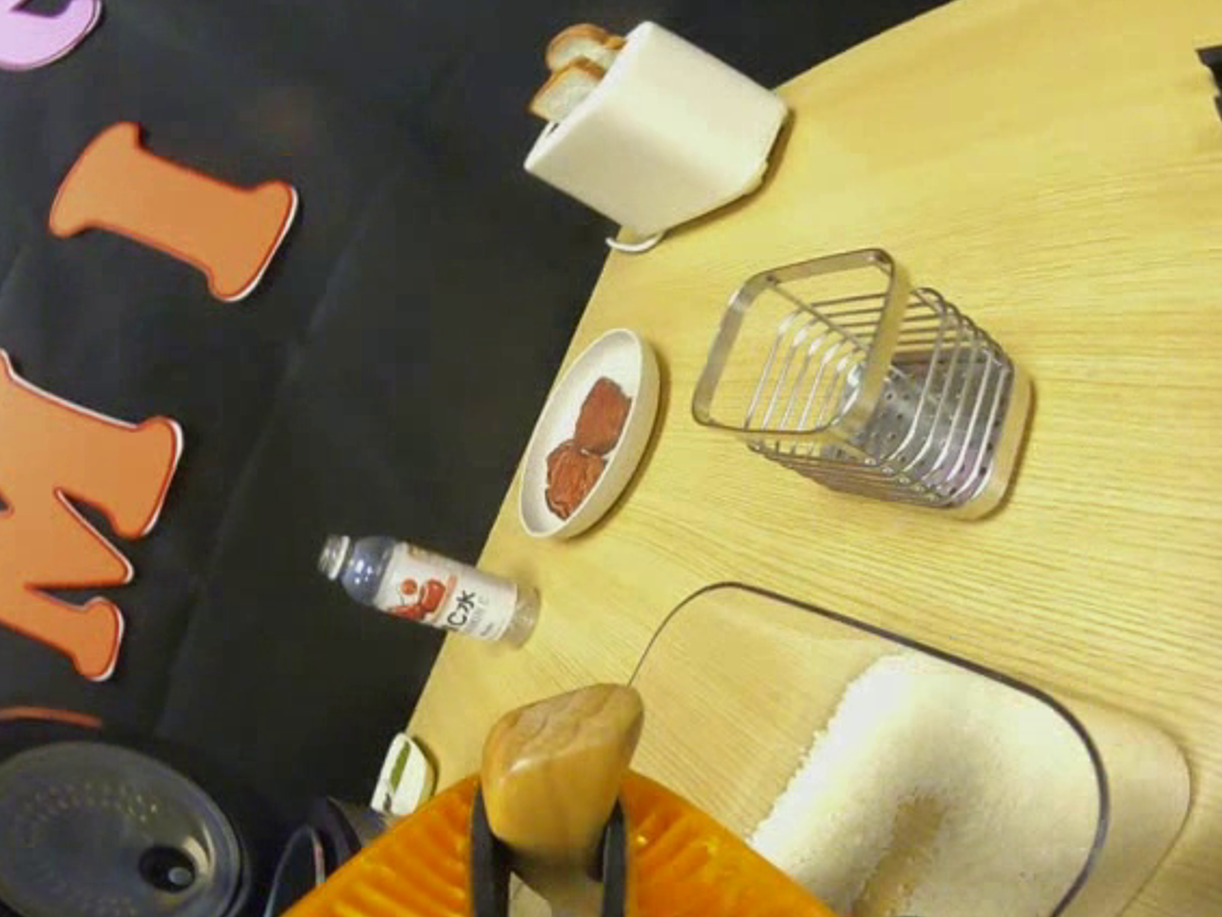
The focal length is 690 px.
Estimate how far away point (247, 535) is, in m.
0.747
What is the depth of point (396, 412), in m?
0.790
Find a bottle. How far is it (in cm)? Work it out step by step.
Position in the image: (405, 582)
Edges: (323, 551), (533, 626)
Apparent size = sqrt((533 - 323)**2 + (626 - 551)**2) = 223 px
Physical size ~ 19.4 cm
Depth = focal length * physical size / apparent size = 690 * 19.4 / 223 = 60.0 cm
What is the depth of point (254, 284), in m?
0.718
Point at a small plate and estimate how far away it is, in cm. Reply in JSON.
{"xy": [615, 360], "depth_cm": 63.9}
